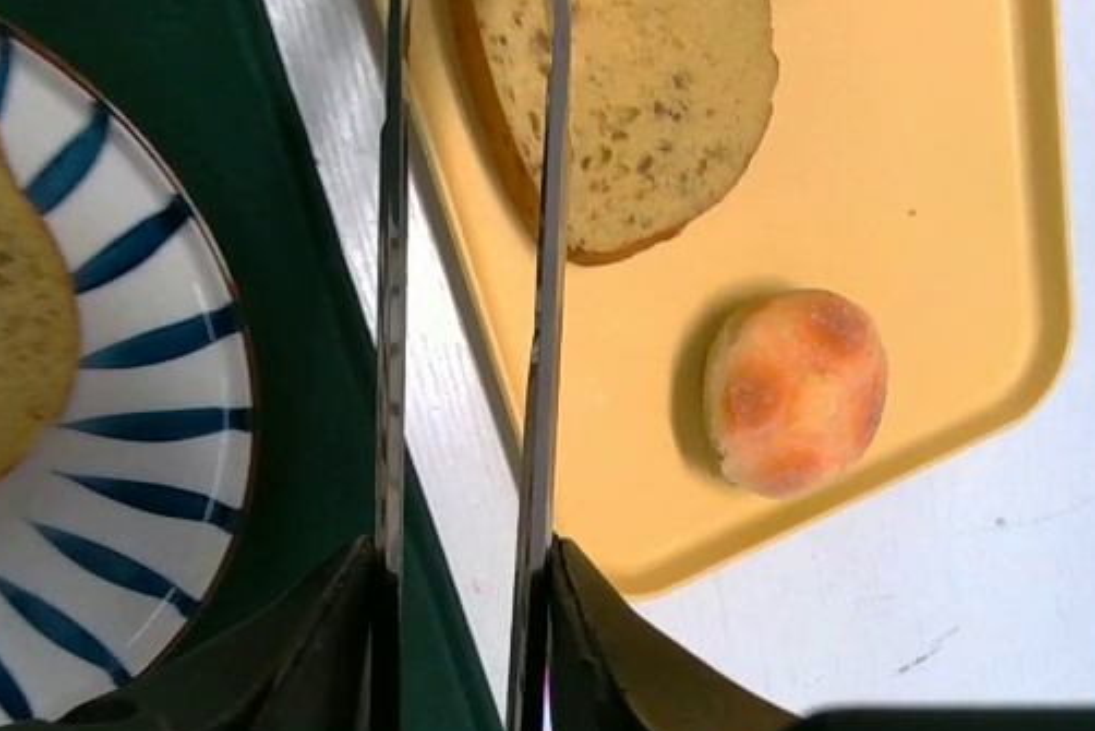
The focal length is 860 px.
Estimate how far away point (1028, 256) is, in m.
0.318
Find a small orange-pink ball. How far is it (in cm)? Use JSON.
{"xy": [795, 391], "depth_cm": 26.1}
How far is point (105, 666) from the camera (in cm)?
23.6
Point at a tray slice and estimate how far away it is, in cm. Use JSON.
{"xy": [648, 77], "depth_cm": 23.0}
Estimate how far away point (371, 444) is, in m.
0.240
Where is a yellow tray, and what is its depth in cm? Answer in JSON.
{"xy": [956, 186], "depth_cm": 30.0}
